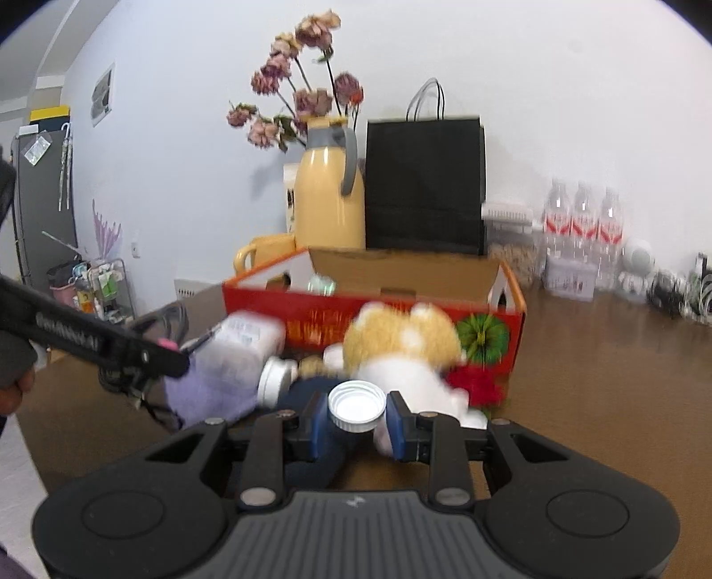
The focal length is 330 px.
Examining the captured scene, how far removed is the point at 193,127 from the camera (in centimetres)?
96.9

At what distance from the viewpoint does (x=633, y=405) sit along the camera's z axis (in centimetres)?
23.4

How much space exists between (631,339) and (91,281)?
2053mm

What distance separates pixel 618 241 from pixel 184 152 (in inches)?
54.92

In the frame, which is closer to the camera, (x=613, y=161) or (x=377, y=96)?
(x=613, y=161)

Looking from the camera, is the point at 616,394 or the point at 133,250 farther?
the point at 133,250

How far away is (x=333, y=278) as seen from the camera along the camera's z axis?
0.562m

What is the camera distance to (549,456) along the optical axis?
69 millimetres

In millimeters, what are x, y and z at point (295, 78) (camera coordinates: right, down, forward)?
(-176, -687, 739)

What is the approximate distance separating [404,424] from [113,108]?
7.049 ft

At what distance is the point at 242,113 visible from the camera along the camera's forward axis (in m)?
0.666

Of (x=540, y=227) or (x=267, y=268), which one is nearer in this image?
(x=267, y=268)

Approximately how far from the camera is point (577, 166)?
0.539 m

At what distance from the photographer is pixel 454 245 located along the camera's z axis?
2.069 feet

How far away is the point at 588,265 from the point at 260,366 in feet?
1.943

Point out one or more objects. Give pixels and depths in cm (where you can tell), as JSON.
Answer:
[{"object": "clear plastic bottle", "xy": [248, 339]}, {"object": "black paper bag", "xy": [423, 178], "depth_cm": 61.7}, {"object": "purple pouch", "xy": [208, 392], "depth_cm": 26.8}, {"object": "white bottle cap", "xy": [356, 403], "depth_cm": 14.3}, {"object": "yellow thermos", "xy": [329, 196], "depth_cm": 56.7}, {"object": "plush toy", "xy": [401, 343], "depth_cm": 22.3}]

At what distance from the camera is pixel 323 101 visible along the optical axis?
559 mm

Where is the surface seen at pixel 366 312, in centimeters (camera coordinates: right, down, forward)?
(0.7, -0.7, 24.3)
